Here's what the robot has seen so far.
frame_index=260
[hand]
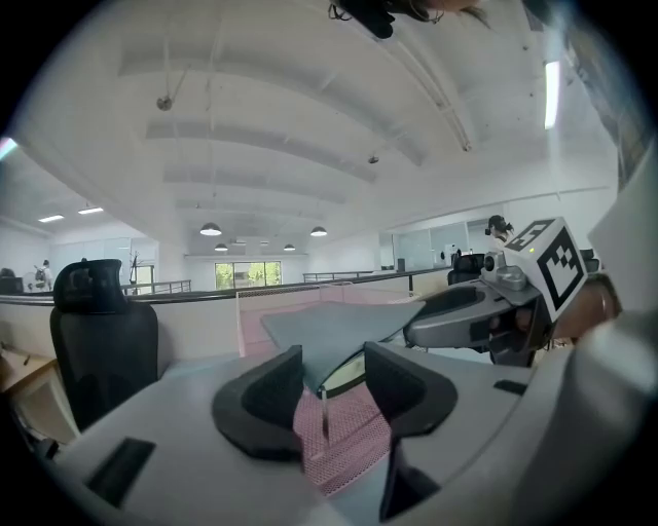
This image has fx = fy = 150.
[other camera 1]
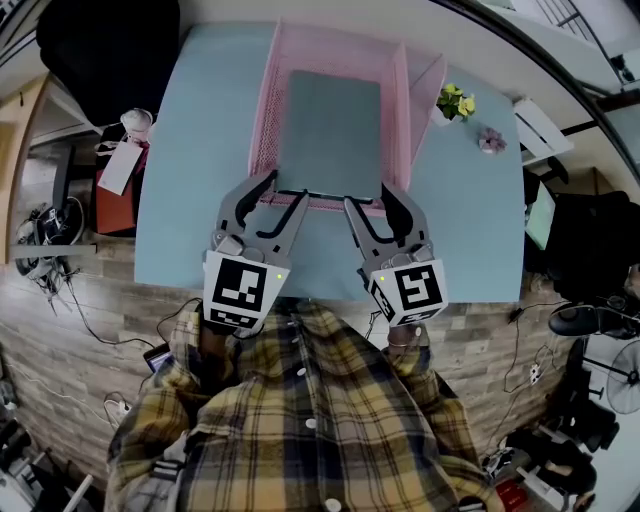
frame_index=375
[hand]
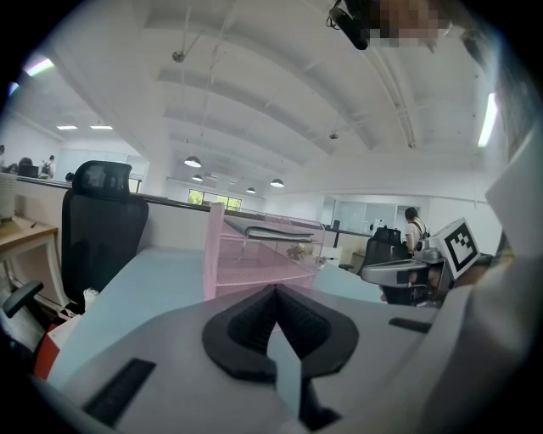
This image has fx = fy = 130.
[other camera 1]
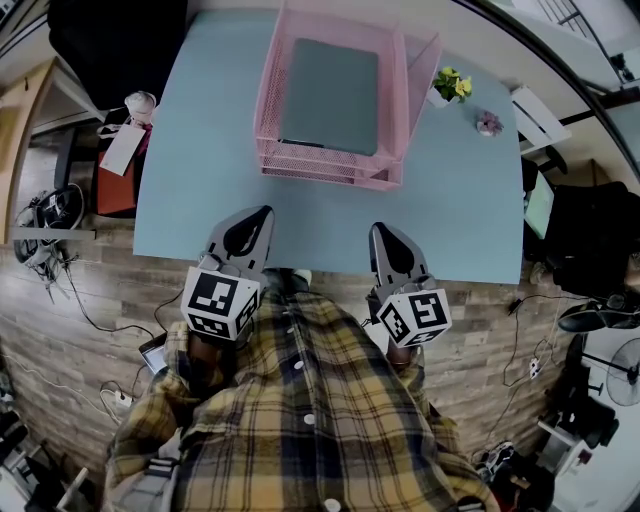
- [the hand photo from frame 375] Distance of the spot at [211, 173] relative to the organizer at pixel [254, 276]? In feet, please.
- 19.9 feet
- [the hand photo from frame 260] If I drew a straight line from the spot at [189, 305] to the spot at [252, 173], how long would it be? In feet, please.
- 12.4 feet
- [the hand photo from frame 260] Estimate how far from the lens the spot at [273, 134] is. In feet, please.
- 7.5 feet
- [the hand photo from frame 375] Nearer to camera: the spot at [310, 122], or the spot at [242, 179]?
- the spot at [310, 122]
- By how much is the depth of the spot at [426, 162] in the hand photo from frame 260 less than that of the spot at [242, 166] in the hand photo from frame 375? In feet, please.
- 7.5 feet
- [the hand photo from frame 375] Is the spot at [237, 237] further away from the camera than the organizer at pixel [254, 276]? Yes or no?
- no
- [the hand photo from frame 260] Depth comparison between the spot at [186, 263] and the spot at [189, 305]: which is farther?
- the spot at [186, 263]
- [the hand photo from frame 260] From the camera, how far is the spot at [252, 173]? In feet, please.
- 10.2 feet
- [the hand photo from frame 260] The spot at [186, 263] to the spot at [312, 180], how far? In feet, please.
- 16.9 feet
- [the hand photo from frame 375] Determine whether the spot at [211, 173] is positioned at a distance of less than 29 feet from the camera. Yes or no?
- yes
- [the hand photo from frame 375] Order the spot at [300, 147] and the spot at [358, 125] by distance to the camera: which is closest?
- the spot at [358, 125]
